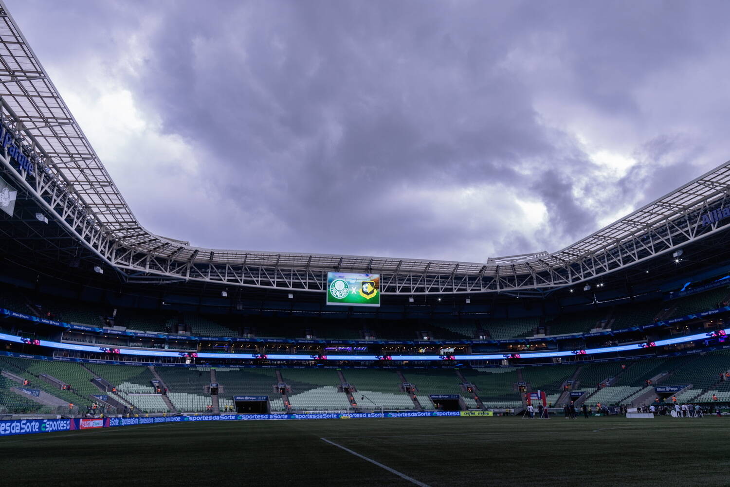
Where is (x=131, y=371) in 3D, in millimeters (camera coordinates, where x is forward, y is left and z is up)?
(56781, 30381, -16727)

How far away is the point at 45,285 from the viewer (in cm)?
5559

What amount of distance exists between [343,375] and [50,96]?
2100 inches

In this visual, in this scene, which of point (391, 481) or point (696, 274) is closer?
point (391, 481)

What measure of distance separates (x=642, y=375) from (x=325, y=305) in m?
46.0

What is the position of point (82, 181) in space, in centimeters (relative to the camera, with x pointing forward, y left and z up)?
(3309, 2140, 469)

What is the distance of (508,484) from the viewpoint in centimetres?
699

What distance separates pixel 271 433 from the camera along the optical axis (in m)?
23.8

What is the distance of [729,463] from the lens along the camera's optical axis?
8.59m

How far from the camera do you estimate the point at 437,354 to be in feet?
236

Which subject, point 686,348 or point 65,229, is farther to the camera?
point 686,348

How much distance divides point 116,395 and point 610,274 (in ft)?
207

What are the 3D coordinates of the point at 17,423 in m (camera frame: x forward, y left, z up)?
(26.20, 20.86, -10.85)

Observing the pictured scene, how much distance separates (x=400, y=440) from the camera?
649 inches

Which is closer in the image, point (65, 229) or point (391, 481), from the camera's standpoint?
point (391, 481)

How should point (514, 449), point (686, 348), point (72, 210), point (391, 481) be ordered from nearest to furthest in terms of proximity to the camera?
point (391, 481), point (514, 449), point (72, 210), point (686, 348)

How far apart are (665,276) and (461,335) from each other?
3074 cm

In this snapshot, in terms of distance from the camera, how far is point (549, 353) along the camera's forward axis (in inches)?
2704

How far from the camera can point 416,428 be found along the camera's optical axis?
2505 centimetres

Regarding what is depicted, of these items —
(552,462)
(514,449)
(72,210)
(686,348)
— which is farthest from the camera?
(686,348)

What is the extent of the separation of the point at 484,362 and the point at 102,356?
56680 millimetres

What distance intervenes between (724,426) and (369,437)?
58.5 ft

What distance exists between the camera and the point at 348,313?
245ft
